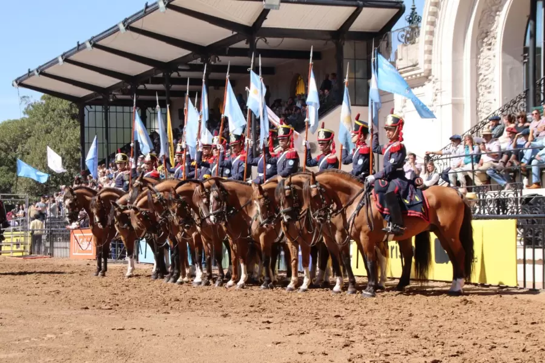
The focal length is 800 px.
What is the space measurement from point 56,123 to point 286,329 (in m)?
48.2

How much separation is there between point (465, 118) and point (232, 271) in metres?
9.45

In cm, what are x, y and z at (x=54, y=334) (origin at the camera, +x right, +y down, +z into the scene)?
(-230, 162, 848)

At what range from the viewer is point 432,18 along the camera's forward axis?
2180 centimetres

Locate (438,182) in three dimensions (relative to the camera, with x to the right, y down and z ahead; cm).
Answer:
(369, 2, 1783)

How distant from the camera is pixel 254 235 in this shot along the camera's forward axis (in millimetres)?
13867

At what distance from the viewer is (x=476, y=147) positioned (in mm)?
16938

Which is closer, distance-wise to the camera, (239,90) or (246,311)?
(246,311)

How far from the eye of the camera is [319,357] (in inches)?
281

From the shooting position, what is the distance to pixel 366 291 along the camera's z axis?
38.9ft

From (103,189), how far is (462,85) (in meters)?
9.71

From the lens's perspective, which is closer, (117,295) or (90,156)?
(117,295)

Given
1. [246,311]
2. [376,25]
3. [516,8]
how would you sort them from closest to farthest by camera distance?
[246,311]
[516,8]
[376,25]

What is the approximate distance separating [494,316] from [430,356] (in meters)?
2.72

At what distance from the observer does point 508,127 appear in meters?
16.1

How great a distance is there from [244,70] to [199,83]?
2.84 m

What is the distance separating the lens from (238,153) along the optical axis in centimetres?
1706

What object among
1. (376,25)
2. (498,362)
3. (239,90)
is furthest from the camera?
(239,90)

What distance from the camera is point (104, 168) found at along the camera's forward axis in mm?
31656

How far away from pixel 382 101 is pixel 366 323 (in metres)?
15.6

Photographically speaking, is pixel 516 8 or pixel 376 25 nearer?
pixel 516 8

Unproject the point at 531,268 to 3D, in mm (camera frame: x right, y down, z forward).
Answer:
(4182, 1401, 12945)

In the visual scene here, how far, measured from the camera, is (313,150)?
990 inches
